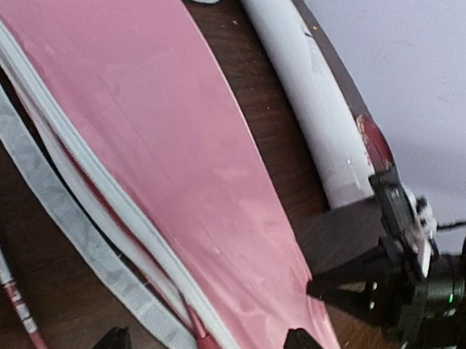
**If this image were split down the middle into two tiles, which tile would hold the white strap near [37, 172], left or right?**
left

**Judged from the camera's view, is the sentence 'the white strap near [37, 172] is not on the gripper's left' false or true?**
false

